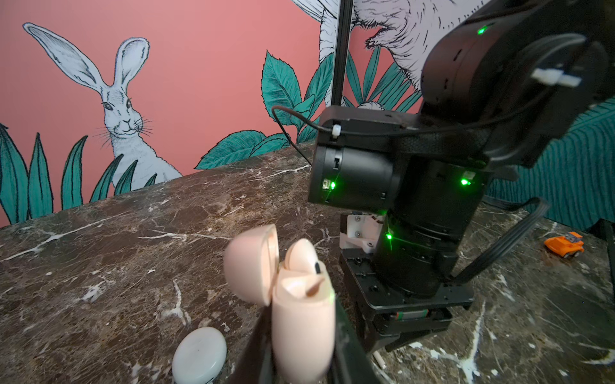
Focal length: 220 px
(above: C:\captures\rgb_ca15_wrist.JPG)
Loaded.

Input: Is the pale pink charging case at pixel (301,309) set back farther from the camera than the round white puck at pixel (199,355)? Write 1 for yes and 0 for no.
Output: 0
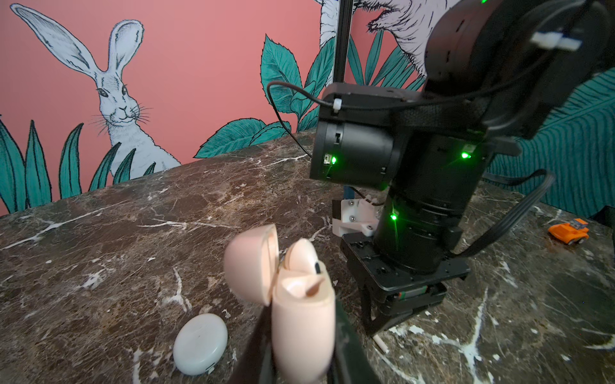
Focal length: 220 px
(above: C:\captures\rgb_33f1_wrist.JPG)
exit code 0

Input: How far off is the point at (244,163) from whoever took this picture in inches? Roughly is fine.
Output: 22 in.
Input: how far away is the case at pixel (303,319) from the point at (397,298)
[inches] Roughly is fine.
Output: 5 in.
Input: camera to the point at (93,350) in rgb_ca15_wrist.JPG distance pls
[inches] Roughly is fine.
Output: 9 in.
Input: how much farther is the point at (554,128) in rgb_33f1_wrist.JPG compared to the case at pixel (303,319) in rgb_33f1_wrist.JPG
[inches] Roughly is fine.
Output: 16 in.
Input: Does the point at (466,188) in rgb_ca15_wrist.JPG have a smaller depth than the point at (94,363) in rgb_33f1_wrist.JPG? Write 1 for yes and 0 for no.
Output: 1
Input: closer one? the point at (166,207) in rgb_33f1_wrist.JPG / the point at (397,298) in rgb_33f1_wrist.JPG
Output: The point at (397,298) in rgb_33f1_wrist.JPG.
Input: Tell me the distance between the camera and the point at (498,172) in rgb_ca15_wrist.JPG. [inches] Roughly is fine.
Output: 5 in.
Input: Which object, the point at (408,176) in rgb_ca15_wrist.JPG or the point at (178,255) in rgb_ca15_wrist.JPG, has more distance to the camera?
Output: The point at (178,255) in rgb_ca15_wrist.JPG.
